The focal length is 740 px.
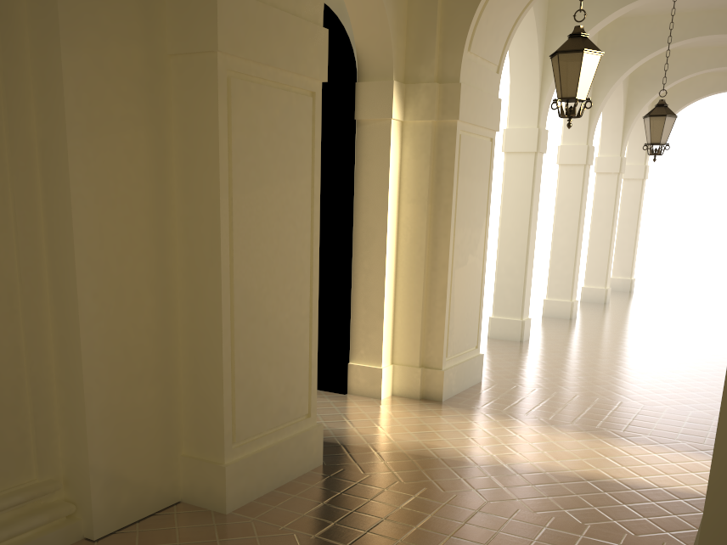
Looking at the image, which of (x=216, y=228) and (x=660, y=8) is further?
(x=660, y=8)

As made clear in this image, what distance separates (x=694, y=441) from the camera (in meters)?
8.41

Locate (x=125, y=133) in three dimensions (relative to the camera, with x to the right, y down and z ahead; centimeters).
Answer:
(-170, -97, 556)

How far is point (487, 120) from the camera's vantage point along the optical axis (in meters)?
10.4

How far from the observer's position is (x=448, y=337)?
10.00 m

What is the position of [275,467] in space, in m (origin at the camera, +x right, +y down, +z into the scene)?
(-0.80, 1.75, 6.54)

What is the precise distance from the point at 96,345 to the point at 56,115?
1558mm

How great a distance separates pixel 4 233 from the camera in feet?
16.7

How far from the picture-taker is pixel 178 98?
5.93 metres

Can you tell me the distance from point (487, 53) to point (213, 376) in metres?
6.18

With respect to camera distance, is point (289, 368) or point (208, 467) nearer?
point (208, 467)

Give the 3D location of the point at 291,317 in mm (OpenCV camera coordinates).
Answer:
(-645, 409, 6723)

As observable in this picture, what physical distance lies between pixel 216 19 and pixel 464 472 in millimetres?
4505

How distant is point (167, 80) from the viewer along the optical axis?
5912 millimetres

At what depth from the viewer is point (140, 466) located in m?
5.77

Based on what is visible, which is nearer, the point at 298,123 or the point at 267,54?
the point at 267,54

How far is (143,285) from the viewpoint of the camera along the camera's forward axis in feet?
18.9

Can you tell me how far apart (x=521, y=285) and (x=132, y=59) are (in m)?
10.4

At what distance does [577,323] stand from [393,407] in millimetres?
9077

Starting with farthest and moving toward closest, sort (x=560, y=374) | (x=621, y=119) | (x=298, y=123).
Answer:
1. (x=621, y=119)
2. (x=560, y=374)
3. (x=298, y=123)

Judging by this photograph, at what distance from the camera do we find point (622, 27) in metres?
17.3

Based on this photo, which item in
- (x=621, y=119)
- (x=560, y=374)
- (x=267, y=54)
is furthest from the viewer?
(x=621, y=119)

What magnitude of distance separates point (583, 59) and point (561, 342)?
850cm
